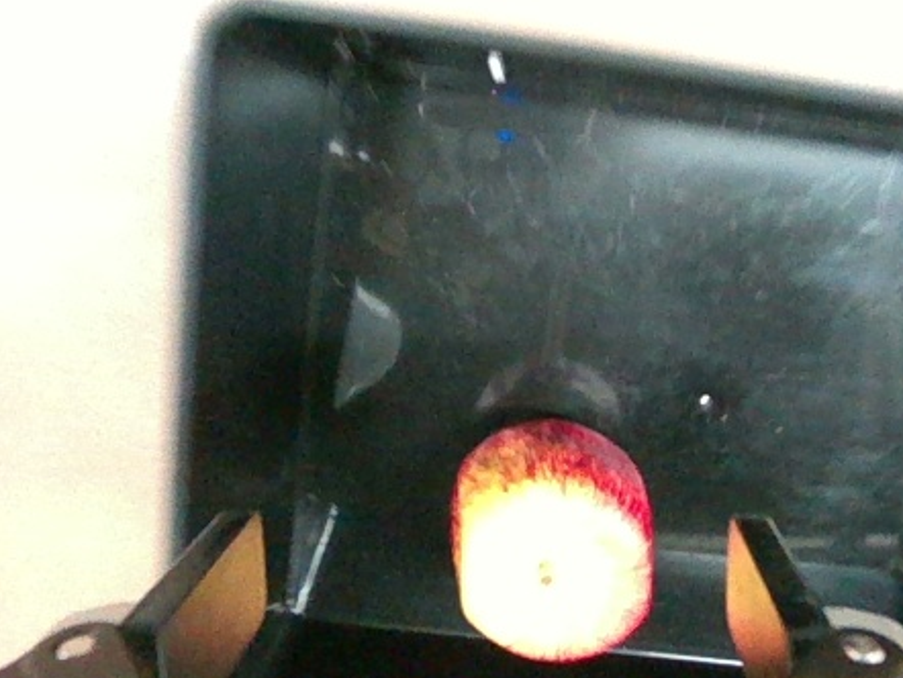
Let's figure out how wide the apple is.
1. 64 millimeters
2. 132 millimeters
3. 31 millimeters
1

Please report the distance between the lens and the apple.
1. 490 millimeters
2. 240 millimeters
2

